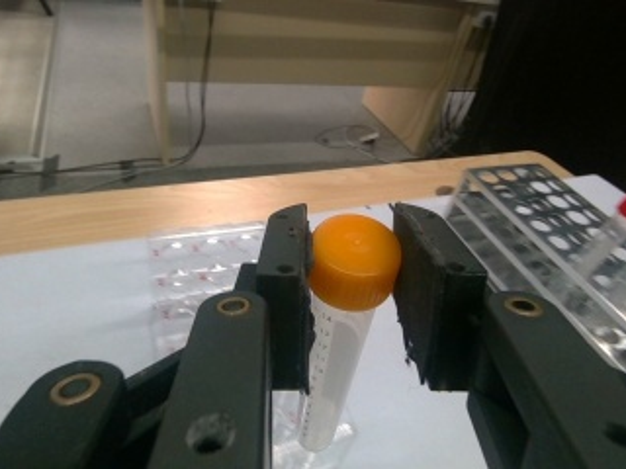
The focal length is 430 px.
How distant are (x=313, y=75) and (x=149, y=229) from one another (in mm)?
1340

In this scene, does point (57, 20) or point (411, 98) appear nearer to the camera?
point (411, 98)

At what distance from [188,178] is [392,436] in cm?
144.4

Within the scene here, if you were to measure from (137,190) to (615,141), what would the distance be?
1.254m

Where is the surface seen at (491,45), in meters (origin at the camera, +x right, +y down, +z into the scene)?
(0.595, -0.628, 1.414)

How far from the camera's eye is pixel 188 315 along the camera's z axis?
0.232 metres

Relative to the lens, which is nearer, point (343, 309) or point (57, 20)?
point (343, 309)

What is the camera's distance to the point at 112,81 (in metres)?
2.127

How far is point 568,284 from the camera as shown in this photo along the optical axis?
13.03 inches

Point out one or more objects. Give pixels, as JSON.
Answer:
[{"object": "clear rack", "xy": [196, 284]}]

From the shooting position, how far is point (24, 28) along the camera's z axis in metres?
2.446

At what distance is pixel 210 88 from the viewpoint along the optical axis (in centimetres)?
223.2

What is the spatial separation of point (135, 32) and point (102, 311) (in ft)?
9.646

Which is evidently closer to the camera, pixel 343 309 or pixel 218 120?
pixel 343 309

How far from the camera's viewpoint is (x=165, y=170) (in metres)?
1.604

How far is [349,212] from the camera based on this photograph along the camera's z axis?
0.449 metres

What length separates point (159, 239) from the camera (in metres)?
0.268

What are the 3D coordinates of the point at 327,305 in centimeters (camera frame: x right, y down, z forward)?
(0.3, 1.7, 10.1)
